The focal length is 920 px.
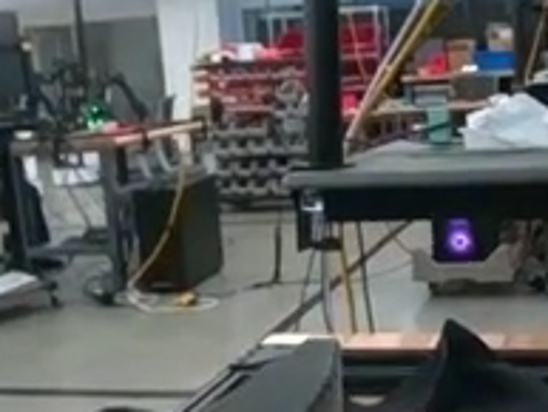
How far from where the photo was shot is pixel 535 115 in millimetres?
1284

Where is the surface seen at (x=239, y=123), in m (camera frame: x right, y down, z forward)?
(-0.167, -0.454, 5.173)

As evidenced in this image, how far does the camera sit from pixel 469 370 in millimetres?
703

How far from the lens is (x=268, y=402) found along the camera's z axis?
87 millimetres

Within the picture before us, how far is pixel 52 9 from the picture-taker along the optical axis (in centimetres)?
554.7

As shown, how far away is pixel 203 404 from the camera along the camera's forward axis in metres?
0.764

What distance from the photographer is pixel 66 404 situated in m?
3.351

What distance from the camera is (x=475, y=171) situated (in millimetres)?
1109

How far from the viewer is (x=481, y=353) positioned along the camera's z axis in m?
0.719

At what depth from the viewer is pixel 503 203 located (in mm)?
1090
